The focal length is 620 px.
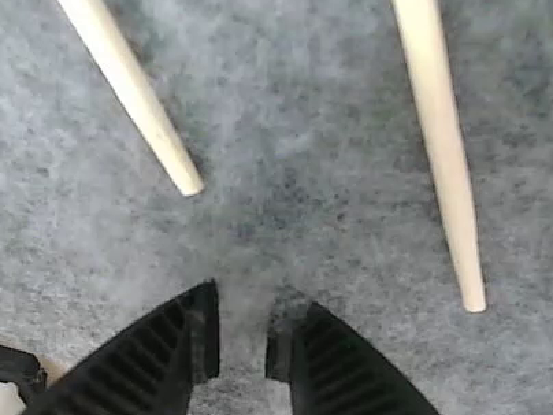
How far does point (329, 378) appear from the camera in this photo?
106mm

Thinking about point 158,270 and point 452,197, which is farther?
point 158,270

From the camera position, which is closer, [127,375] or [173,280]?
[127,375]

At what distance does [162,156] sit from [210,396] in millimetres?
68

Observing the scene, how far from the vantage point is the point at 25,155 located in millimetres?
122

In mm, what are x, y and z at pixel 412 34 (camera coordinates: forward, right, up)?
(93, 20, 26)

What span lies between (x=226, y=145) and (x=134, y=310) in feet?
0.17

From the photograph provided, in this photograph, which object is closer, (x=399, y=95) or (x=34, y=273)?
(x=399, y=95)

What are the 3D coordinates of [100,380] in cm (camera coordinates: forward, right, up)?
(9.6, -2.7, -2.7)

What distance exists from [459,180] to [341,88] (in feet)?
0.09

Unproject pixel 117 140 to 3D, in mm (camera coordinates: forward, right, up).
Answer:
(117, -30, 13)

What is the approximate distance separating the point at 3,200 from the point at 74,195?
0.65 inches

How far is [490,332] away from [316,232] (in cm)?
4.4

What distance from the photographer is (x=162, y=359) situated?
0.350 feet

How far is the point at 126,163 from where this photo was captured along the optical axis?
0.12 meters

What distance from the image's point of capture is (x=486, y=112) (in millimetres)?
104

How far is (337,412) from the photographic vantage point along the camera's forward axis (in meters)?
0.10

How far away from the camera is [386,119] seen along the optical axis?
10.6 centimetres

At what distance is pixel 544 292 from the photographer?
0.12 meters

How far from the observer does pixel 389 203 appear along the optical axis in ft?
0.38

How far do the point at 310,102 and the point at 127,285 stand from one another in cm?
6.3
